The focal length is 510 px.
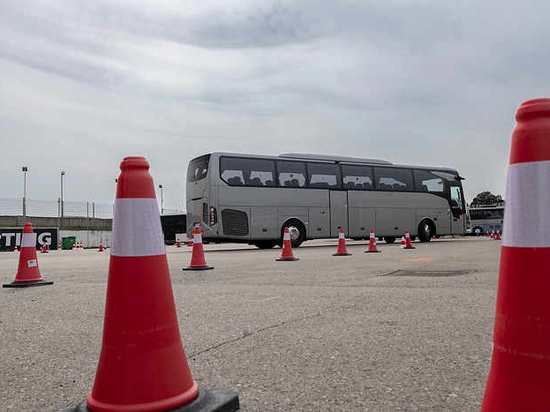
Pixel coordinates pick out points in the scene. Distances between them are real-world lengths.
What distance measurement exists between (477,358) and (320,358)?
88cm

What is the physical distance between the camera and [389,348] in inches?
124

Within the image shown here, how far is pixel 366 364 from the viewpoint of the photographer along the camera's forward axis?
283 cm

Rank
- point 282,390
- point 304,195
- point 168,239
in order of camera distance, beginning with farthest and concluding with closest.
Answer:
point 168,239, point 304,195, point 282,390

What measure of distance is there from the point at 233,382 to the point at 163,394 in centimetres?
62

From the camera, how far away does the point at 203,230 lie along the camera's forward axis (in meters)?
18.9

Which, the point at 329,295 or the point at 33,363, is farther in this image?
the point at 329,295

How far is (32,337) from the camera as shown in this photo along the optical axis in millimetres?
3809

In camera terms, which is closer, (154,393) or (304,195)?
(154,393)

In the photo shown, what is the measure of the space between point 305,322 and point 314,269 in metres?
5.20

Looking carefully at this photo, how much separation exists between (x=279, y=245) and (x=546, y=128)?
20.5 m

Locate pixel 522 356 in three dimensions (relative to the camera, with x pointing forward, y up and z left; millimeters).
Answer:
(1558, -459, -752)

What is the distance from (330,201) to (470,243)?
230 inches

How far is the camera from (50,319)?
14.8 feet

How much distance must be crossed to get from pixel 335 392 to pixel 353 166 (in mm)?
20511

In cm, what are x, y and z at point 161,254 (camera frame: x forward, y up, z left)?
(234, -22, 52)

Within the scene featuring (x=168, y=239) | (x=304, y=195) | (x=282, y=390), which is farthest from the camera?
(x=168, y=239)

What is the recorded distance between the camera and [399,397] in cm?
231

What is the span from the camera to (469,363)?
2.79 metres

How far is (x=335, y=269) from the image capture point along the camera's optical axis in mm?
9130

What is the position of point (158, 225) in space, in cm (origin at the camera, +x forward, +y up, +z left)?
(240, -9, 55)

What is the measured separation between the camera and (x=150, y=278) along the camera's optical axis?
7.40 ft

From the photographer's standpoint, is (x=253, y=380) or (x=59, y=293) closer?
(x=253, y=380)
